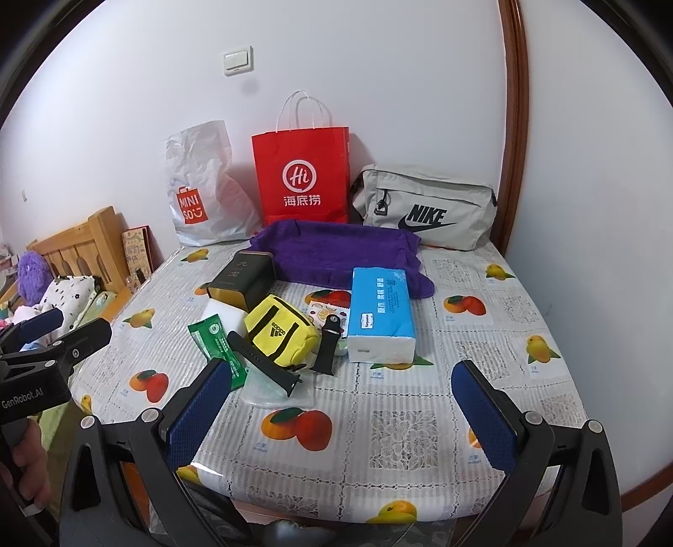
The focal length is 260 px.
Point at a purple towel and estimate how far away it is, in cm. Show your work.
Location: (337, 250)
Opposite edges: (250, 244), (420, 266)
Span in pixels = √((420 - 250)² + (266 - 244)²) = 171 px
True span ≈ 36.6 cm
Depth = focal length × true span / span in pixels = 260 × 36.6 / 171 = 55.6 cm
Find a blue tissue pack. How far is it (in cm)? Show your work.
Location: (381, 314)
Opposite edges: (349, 315), (412, 316)
Span in pixels = √((412 - 349)² + (316 - 315)²) = 63 px
True span ≈ 8.5 cm
Depth = focal length × true span / span in pixels = 260 × 8.5 / 63 = 35.1 cm
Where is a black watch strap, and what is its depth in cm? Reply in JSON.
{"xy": [263, 362], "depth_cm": 31.3}
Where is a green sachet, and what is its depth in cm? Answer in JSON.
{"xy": [217, 345], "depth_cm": 33.9}
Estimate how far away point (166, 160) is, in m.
0.47
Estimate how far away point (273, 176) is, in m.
0.59
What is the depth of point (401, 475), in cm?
21.5
